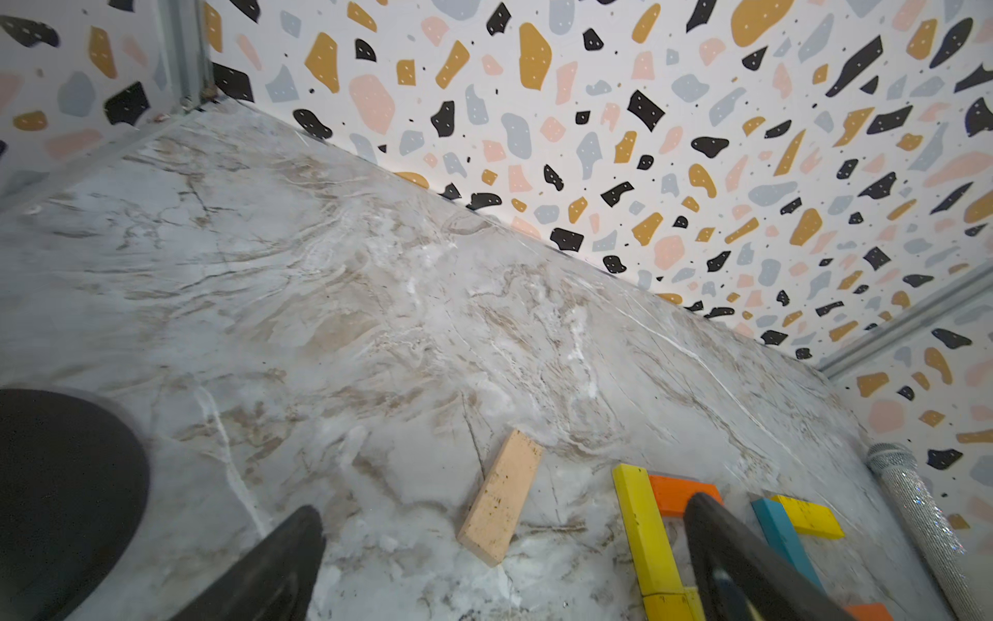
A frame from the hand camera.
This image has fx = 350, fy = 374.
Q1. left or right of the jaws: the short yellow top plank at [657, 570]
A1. right

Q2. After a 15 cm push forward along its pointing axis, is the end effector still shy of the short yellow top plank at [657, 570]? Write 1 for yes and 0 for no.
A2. 0

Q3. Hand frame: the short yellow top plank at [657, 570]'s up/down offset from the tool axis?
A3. down 18.2 cm

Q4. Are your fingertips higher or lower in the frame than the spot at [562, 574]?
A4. higher

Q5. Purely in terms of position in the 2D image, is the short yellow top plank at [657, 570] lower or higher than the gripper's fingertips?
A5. lower

